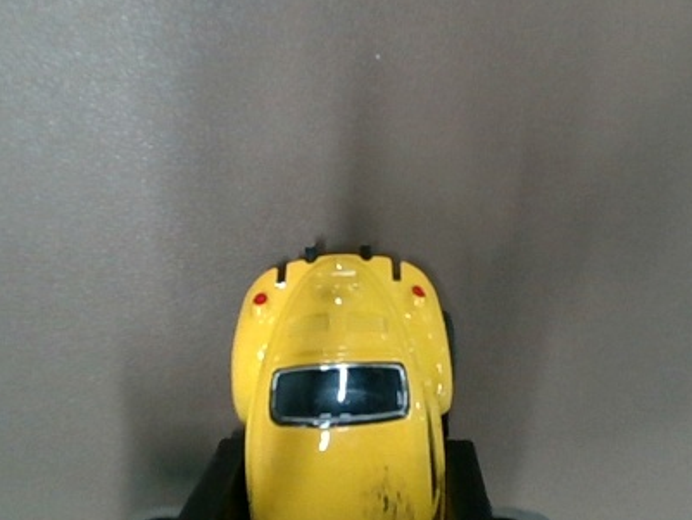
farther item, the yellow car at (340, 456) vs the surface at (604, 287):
surface at (604, 287)
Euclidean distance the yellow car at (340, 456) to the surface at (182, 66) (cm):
8.4
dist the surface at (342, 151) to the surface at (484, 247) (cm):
3.9
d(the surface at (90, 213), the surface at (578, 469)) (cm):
13.2
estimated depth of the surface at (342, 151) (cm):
14.5
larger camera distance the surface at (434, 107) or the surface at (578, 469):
surface at (578, 469)
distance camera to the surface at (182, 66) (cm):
13.9
